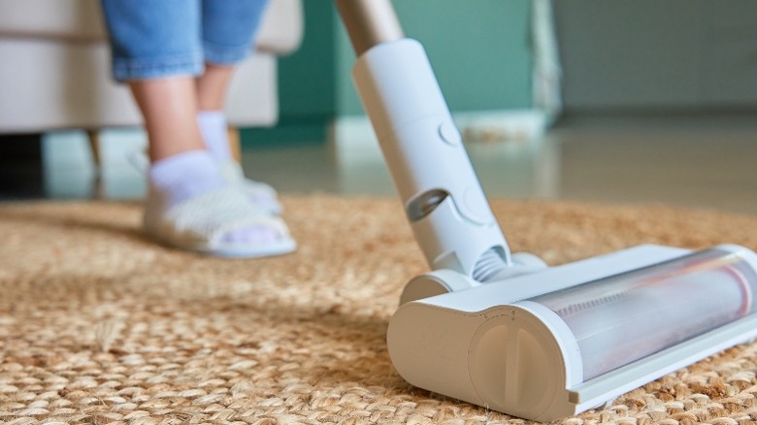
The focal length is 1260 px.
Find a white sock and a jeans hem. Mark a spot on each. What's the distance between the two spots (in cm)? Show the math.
White sock: pixel (196, 183), depth ~ 185.9 cm
Jeans hem: pixel (156, 67), depth ~ 181.6 cm
Gap in the image plane ~ 17.4 cm
Depth gap = 185.9 - 181.6 = 4.3 cm
Total distance = sqrt(gap in the image plane**2 + depth gap**2) = sqrt(17.4**2 + 4.3**2) = 17.9 cm
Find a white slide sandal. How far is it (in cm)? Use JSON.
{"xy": [215, 224], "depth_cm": 181.3}
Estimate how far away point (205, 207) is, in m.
1.839
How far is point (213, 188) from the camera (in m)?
1.857
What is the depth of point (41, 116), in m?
2.382
